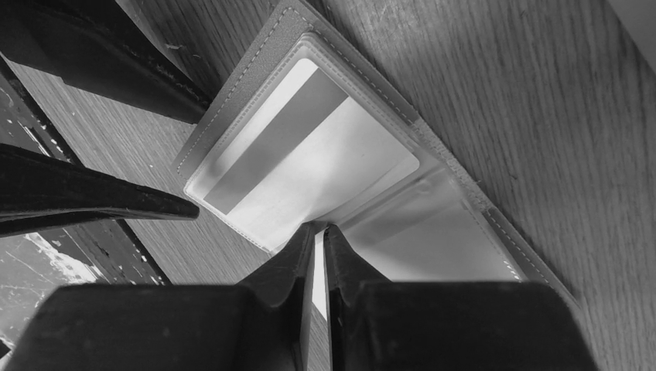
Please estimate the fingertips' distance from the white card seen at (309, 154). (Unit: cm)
4.1 cm
